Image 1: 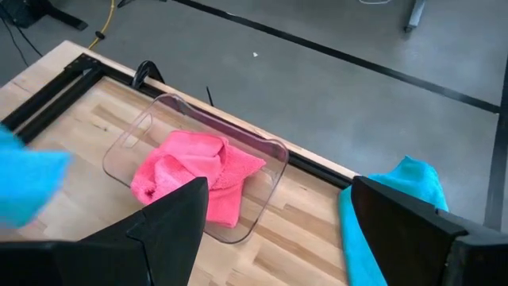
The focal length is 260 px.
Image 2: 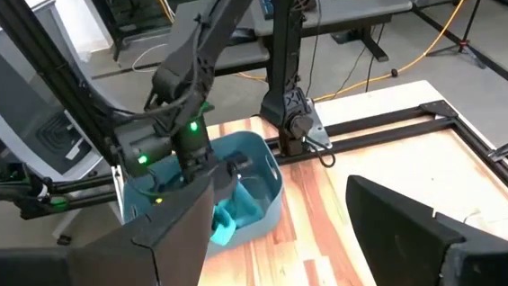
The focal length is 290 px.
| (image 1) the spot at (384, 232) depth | 8.3cm |
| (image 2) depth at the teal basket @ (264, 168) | 60.8cm |
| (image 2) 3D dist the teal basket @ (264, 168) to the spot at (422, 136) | 37.6cm |
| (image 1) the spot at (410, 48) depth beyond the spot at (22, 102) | 128.9cm |
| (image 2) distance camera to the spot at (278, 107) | 57.0cm |
